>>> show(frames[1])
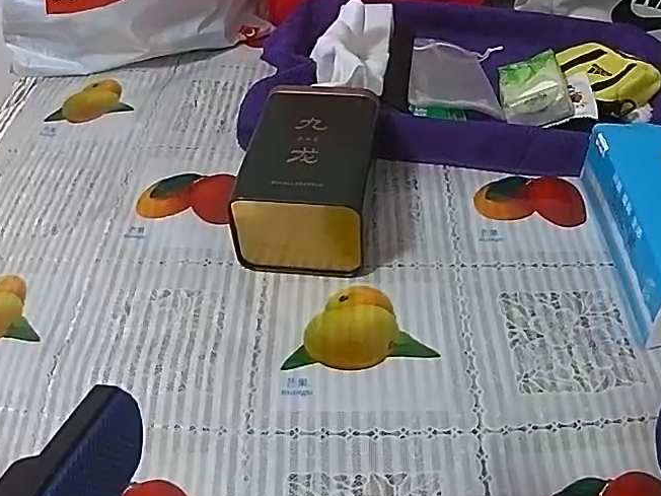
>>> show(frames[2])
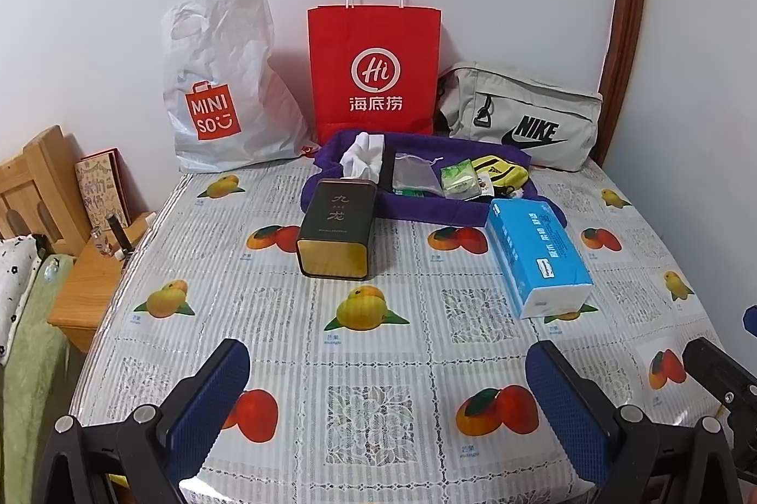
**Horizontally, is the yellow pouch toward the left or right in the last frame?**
right

